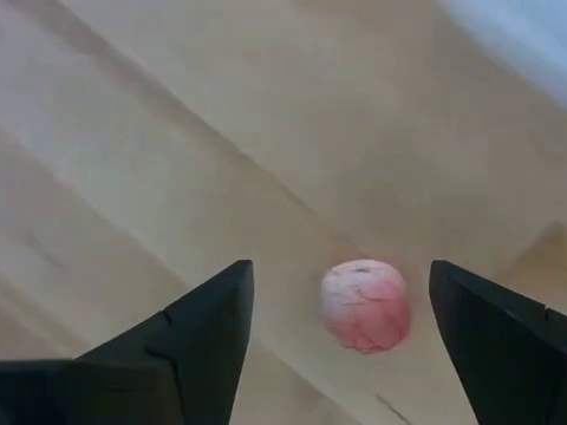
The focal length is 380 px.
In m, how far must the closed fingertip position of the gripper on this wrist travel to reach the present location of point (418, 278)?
0.021

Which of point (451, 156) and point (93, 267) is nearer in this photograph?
point (451, 156)

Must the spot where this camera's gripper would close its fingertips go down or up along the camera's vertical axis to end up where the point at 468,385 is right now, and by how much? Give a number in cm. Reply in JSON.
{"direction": "down", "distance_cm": 2.1}

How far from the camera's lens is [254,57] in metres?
0.112

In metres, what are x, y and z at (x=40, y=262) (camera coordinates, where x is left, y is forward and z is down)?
(0.085, 0.141, 0.018)

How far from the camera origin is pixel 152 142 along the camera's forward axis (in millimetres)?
124

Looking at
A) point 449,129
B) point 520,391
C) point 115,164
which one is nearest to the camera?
point 520,391

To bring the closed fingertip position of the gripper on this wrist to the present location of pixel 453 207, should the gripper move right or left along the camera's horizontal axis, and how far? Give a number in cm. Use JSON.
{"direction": "right", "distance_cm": 2.9}

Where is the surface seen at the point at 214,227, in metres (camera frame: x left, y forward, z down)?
(0.021, 0.124, 0.005)

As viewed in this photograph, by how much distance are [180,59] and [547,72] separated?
103 millimetres

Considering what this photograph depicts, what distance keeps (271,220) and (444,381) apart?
7.4 cm

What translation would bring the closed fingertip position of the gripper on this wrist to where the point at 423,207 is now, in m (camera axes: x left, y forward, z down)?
(-0.021, 0.001, -0.020)

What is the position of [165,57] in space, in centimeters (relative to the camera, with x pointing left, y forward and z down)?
(3.5, 11.8, -4.6)

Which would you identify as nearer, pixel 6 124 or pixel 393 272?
pixel 393 272

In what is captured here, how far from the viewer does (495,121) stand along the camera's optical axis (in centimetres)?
10.0

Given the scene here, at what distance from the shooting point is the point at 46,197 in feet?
0.447

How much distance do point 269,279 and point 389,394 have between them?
54 millimetres

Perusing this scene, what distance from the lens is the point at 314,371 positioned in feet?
0.410

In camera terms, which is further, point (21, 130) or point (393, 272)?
point (21, 130)

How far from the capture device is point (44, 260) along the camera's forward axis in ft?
0.462

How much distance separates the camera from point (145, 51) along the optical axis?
11.9 centimetres

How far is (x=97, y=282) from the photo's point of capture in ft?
0.451

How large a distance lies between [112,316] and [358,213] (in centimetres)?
9.3

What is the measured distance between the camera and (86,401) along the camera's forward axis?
0.128 ft

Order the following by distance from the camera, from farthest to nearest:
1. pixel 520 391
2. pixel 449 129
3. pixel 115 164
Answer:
pixel 115 164 > pixel 449 129 > pixel 520 391

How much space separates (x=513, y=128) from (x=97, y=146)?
0.125 meters

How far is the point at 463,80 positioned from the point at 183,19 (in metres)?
0.082
